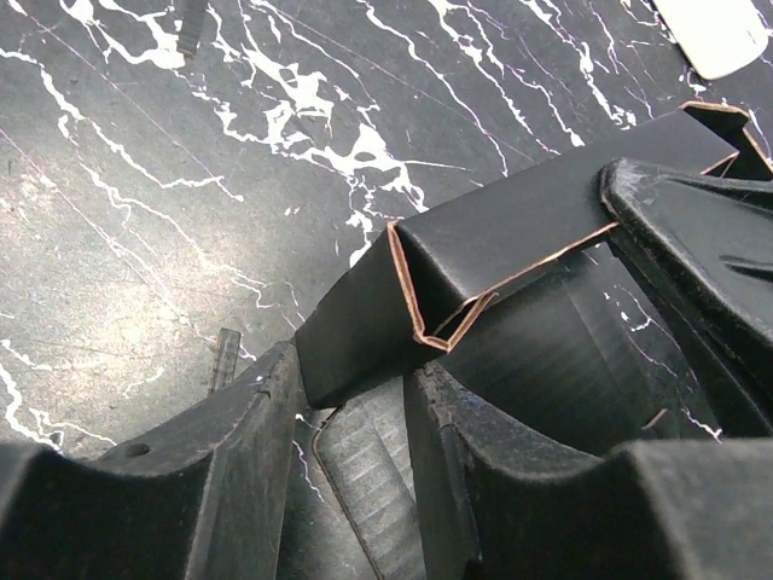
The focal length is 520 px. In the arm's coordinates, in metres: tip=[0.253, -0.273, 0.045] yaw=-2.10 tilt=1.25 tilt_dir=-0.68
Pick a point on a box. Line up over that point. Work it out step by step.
Box: at (449, 259)
Spot straight below the gripper: (348, 357)
Error right in the image ≈ 0.001 m
Error up in the image ≈ 0.011 m
Image right, in the arm's axes = (cos(yaw), sin(yaw)) = (cos(-2.10), sin(-2.10)) = (-0.505, -0.863)
Image up, in the arm's axes = (-sin(yaw), cos(yaw)) = (0.863, -0.505)
Move = error right * image right + error up * image up = 0.001 * (-0.505, -0.863) + 0.011 * (0.863, -0.505) = (0.009, -0.006) m
New position = tip + move = (0.253, -0.273) + (0.009, -0.006) = (0.262, -0.279) m
Length of the move = sqrt(0.009^2 + (-0.006)^2) = 0.011 m
Lined up before moving (within 0.02 m)? 0.011 < 0.02, so yes
